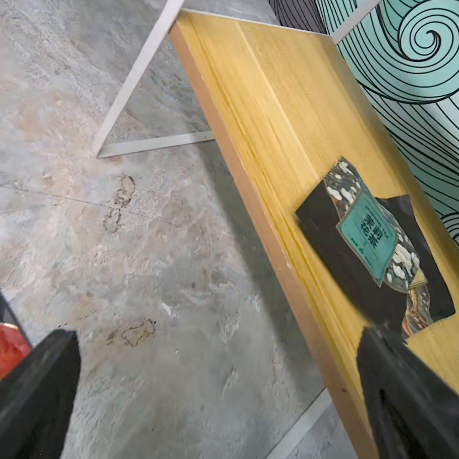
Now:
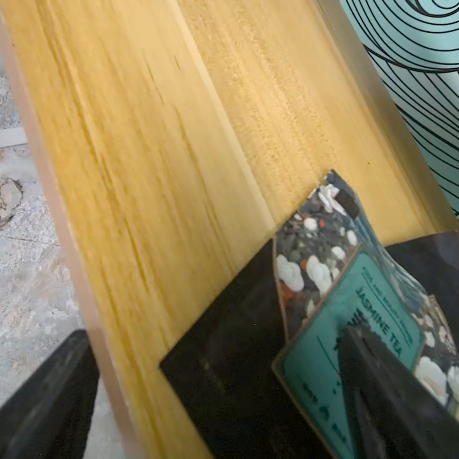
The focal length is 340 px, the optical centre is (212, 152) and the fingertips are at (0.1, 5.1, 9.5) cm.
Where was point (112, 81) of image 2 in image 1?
[243, 105]
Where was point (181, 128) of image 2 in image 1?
[272, 127]
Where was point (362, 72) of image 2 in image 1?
[362, 106]
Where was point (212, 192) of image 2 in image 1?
[288, 157]
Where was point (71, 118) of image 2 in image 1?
[233, 120]
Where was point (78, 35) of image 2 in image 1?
[227, 84]
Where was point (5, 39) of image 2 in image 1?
[205, 86]
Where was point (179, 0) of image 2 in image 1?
[261, 64]
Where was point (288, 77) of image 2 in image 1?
[316, 104]
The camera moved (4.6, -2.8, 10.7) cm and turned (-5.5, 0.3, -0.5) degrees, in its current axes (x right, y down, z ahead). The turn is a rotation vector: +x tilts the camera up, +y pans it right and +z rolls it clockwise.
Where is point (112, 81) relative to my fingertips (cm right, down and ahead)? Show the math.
In image 1: (243, 105)
Lens distortion: small
Corrected for the turn = (243, 105) rotated by (5.5, -0.3, 0.5) degrees = (242, 71)
Shift in x = 242 − 112 = 130 px
Pixels from centre = 242 − 212 = 30 px
Depth = (focal length × move right − pixels from centre × move ahead) ÷ shift = (340 × 4.6 − 30 × 10.7) ÷ 130 = (1564 − 321) ÷ 130 = 1243 ÷ 130 = 9.6 cm
Right of the camera ≈ -2.8 cm
Down from the camera ≈ -1.8 cm
Offset = (right, down, depth) − fingertips = (-2.8, -1.8, 9.6) − (0.1, 5.1, 9.5) = (-2.9, -6.9, 0.1) cm
Between the fingers? no
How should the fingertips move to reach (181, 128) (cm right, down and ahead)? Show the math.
In image 1: (272, 127)
Lens distortion: small
Corrected for the turn = (272, 127) rotated by (5.5, -0.3, 0.5) degrees = (271, 94)
Shift in x = 271 − 181 = 90 px
Pixels from centre = 271 − 212 = 59 px
Depth = (focal length × move right − pixels from centre × move ahead) ÷ shift = (340 × 4.6 − 59 × 10.7) ÷ 90 = (1564 − 631.3) ÷ 90 = 932.7 ÷ 90 = 10.4 cm
Right of the camera = (x − centre x) × depth ÷ focal length = (181 − 212) × 10.4 ÷ 340 = -0.9 cm
Down from the camera = (y − centre y) × depth ÷ focal length = (128 − 152) × 10.4 ÷ 340 = -0.7 cm
Offset = (right, down, depth) − fingertips = (-0.9, -0.7, 10.4) − (0.1, 5.1, 9.5) = (-1.0, -5.8, 0.9) cm
Between the fingers? no
